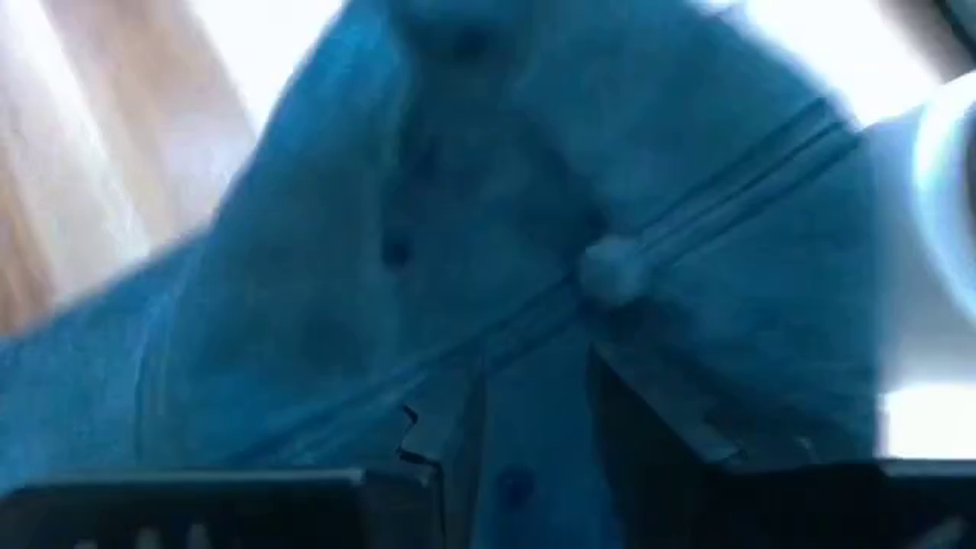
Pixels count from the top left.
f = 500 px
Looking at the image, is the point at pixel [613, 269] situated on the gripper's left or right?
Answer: Going by the photo, right.
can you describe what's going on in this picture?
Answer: a piece of blue, denim-like fabric with stitched seams fills most of the view, with a small round pale spot on one seam. dark gripper parts show along the bottom edge. behind the fabric there's a wood-look surface at the upper left and some bright white areas on the right.
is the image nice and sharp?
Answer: no, it's pretty blurry, especially across the fabric.
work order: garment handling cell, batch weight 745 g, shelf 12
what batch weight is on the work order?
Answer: the work order gives a batch weight of 745 g.
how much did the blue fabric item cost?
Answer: can't tell from a photo.
